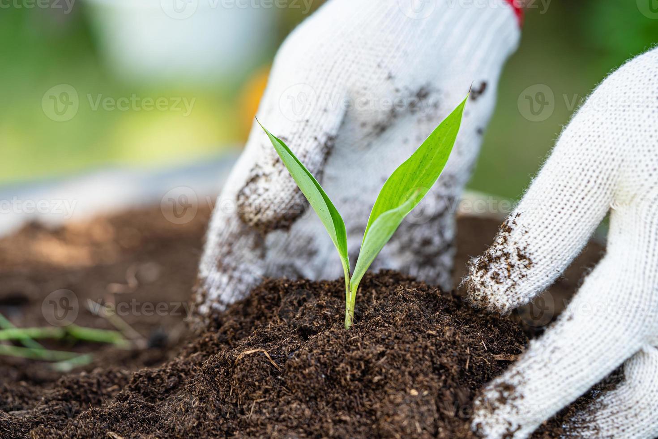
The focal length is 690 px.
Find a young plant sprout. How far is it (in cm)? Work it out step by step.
Position in the image: (385, 204)
Edge pixels: (331, 239), (466, 99)
Apparent size = √((466 - 331)² + (239 - 99)²) = 194 px
Physical size ≈ 6.8 cm
Depth = focal length · physical size / apparent size = 690 · 6.8 / 194 = 24.2 cm
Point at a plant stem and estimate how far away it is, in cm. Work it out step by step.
Position in the image: (347, 298)
Edge pixels: (344, 262), (348, 328)
Apparent size = √((348 - 344)² + (328 - 262)²) = 66 px
Physical size ≈ 2.5 cm
Depth = focal length · physical size / apparent size = 690 · 2.5 / 66 = 26.1 cm
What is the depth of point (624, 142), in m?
0.244
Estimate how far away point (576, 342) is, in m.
0.236
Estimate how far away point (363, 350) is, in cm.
24.1
